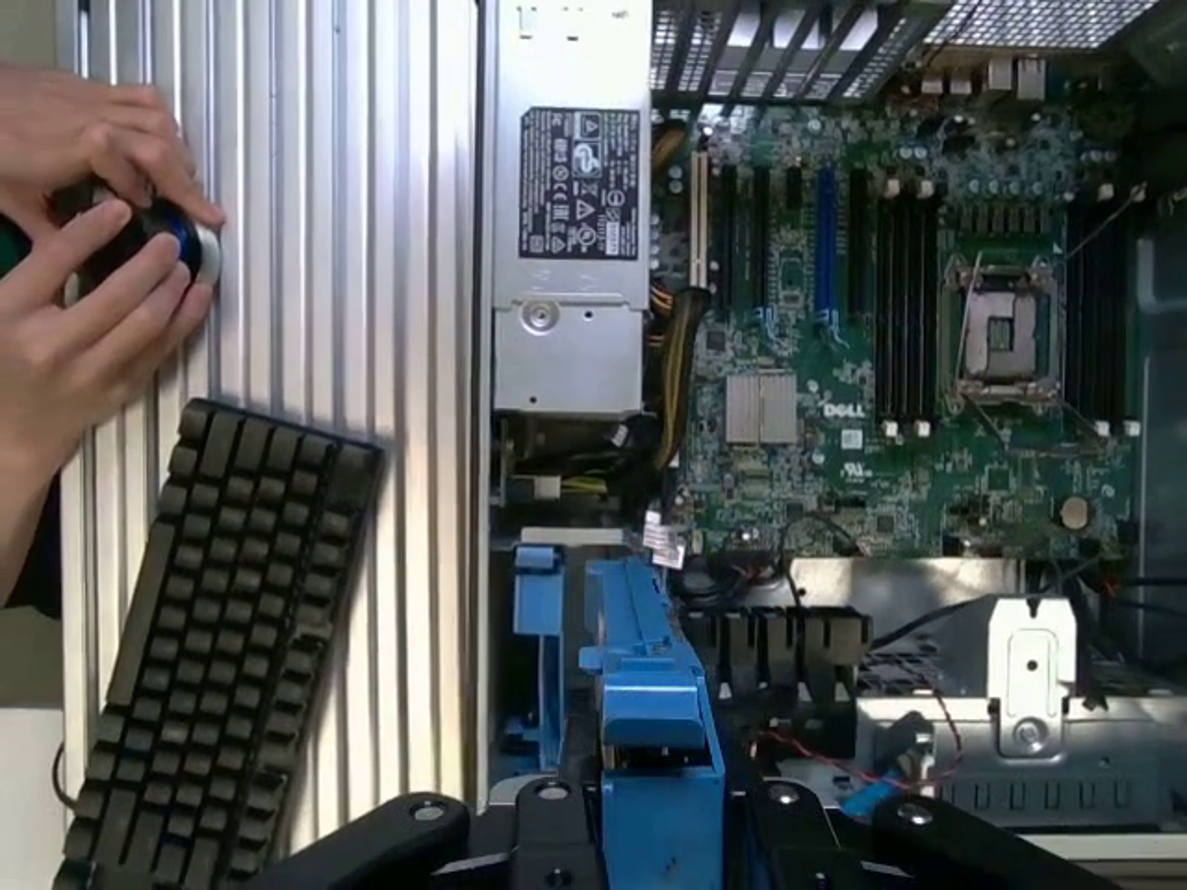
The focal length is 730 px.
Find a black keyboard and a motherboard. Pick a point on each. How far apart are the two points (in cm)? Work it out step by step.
Black keyboard: at (214, 633), depth ≈ 43.6 cm
Motherboard: at (893, 317), depth ≈ 46.0 cm
Offset across the image ≈ 46.1 cm
Depth offset = 46.0 - 43.6 = 2.4 cm
Total distance = √(offset across the image² + depth offset²) = √(46.1² + 2.4²) = 46.2 cm
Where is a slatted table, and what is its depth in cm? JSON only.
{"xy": [371, 221], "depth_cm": 46.7}
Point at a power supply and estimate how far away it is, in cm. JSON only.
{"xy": [572, 206], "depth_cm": 30.8}
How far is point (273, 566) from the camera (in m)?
0.43
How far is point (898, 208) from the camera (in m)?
0.46
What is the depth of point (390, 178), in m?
0.47
